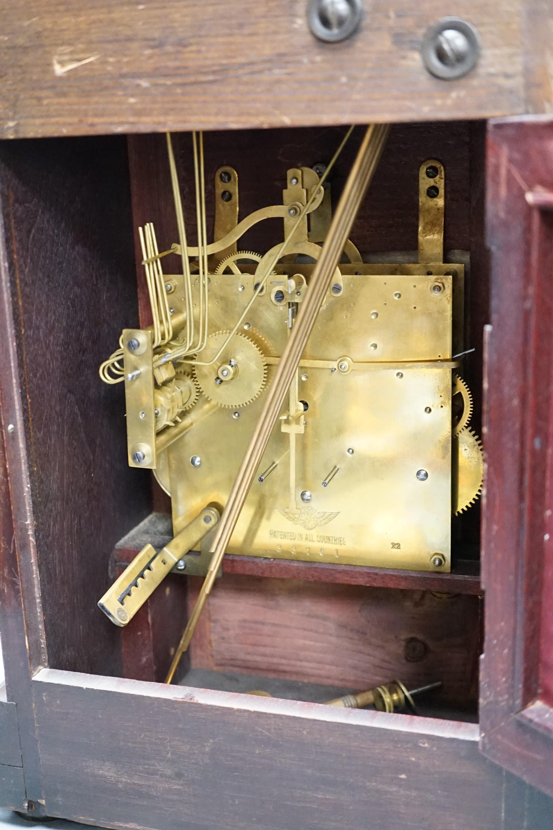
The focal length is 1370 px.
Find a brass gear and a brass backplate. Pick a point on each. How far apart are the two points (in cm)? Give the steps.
Brass gear: pixel (466, 470), depth ≈ 73.8 cm
Brass backplate: pixel (338, 423), depth ≈ 74.3 cm
Offset in the image plane ≈ 7.3 cm
Depth offset = 74.3 − 73.8 = 0.5 cm
Straight-line distance = √(offset in the image plane² + depth offset²) = √(7.3² + 0.5²) = 7.3 cm
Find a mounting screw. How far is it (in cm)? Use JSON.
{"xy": [450, 48], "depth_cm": 56.2}
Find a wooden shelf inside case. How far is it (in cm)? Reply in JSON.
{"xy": [305, 570], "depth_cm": 75.9}
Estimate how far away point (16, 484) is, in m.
0.685
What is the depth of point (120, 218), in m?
0.775
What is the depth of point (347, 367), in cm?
73.1
